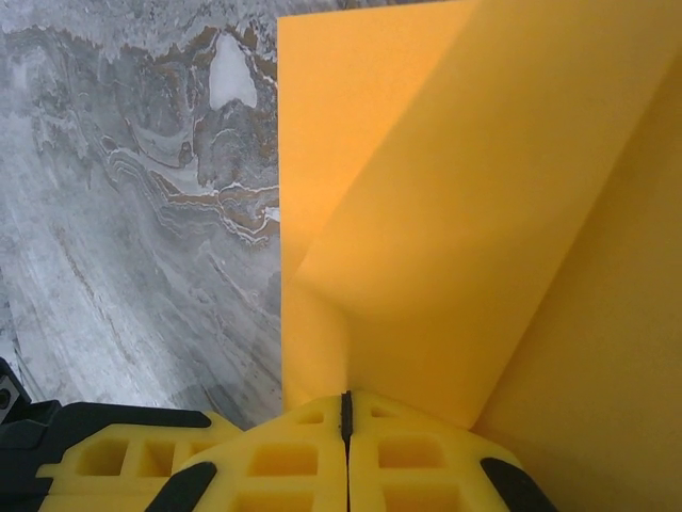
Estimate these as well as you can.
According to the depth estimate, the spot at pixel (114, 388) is 25 centimeters from the camera.
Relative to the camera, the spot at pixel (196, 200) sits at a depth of 13 centimeters.
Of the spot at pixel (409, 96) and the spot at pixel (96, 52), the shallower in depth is the spot at pixel (409, 96).
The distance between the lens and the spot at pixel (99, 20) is 15 centimeters.
